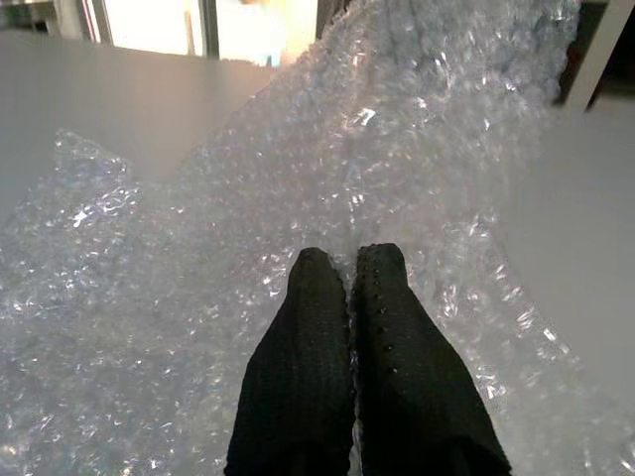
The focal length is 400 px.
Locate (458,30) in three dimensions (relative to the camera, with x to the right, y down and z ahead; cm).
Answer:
(4.1, -6.0, 11.8)

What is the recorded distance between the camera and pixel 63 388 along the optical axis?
115 mm

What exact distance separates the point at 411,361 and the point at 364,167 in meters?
0.070

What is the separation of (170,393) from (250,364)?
0.060 meters

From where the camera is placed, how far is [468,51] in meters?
0.119

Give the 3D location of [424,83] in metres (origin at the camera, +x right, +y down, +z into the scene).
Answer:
(0.031, -0.045, 0.119)

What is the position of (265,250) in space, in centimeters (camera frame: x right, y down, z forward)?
(-1.9, 0.6, 14.0)

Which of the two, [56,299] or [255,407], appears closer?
[255,407]

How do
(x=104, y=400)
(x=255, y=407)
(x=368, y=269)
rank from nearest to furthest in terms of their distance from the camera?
(x=255, y=407), (x=368, y=269), (x=104, y=400)

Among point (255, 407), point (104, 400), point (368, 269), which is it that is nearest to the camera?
point (255, 407)

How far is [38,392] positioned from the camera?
11.4 cm

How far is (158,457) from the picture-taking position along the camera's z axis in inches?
4.05

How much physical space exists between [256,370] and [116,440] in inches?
2.67

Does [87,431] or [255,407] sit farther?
[87,431]

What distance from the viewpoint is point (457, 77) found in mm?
119

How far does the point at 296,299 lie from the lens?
0.236 feet

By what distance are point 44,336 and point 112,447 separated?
4.7 centimetres

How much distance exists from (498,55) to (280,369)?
0.112m

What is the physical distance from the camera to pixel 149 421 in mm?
108

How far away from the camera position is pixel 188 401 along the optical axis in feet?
0.364

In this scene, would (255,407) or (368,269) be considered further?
(368,269)

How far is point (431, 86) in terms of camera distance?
4.70 inches
